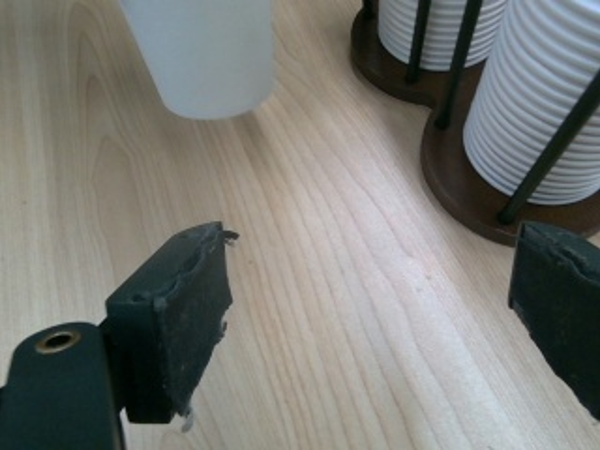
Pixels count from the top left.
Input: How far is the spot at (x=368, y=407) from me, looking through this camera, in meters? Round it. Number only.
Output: 0.17
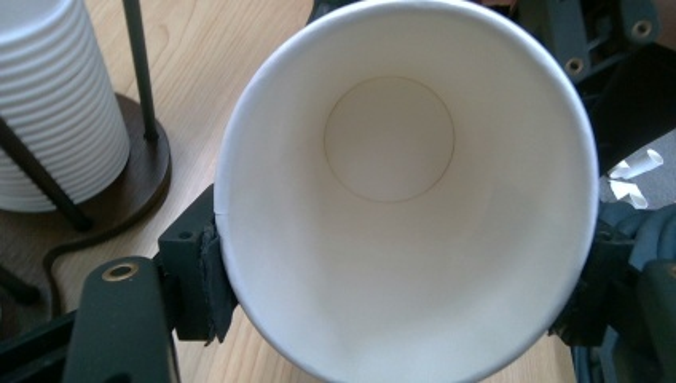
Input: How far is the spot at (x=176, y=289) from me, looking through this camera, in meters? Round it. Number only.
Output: 0.06
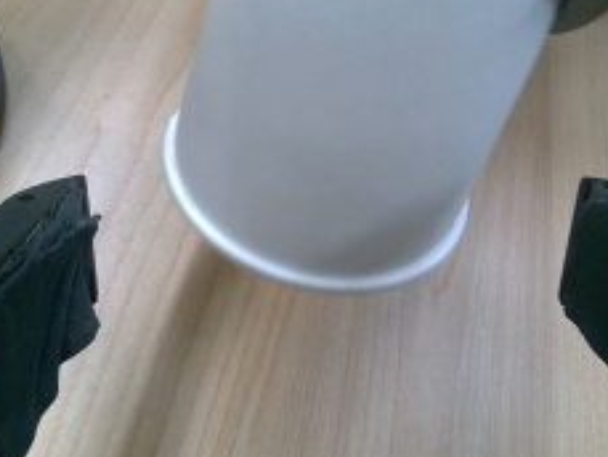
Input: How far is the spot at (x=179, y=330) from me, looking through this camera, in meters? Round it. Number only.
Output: 0.17
